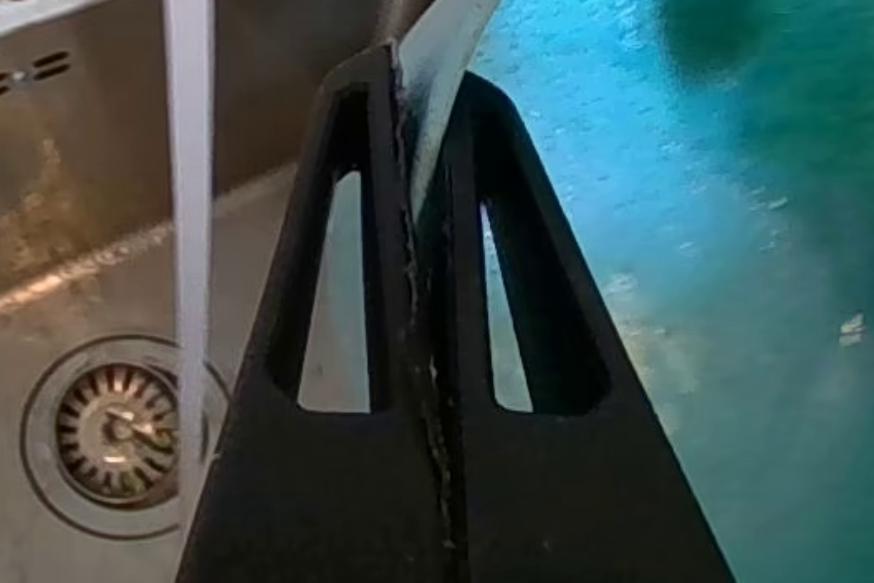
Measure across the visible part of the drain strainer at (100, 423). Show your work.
True size ≈ 10.8 cm
Endpoints: (100, 340), (100, 535)
Apparent size = 535 - 340 = 195 px
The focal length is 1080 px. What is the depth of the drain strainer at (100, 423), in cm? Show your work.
Distance = focal length × true size / apparent size = 1080 × 10.8 / 195 = 59.8 cm
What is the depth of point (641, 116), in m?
0.163
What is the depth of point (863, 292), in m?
0.159
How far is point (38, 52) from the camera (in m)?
0.494
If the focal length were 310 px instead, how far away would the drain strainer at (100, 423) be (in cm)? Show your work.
Distance = focal length × true size / apparent size = 310 × 10.8 / 195 = 17.2 cm
